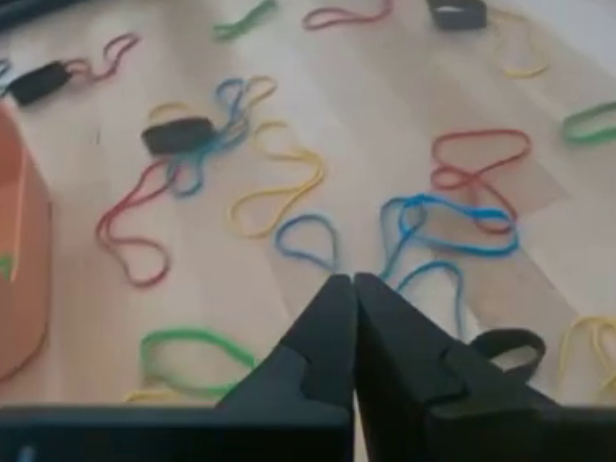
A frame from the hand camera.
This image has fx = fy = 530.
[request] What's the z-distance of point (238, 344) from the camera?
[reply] 309 millimeters
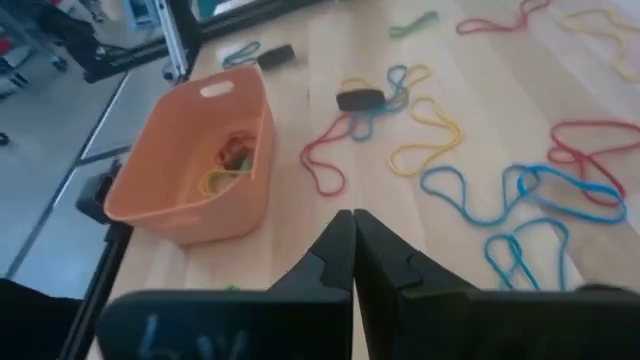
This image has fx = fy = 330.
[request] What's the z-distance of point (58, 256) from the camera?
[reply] 1859 millimeters
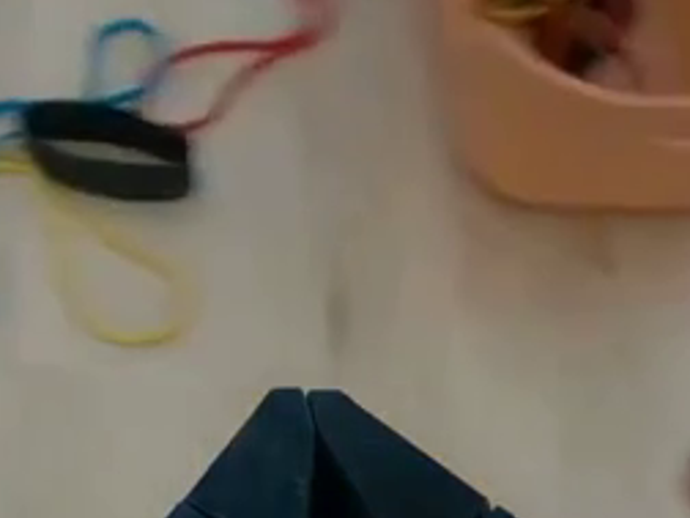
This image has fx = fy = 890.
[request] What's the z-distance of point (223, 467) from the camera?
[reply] 80 millimeters
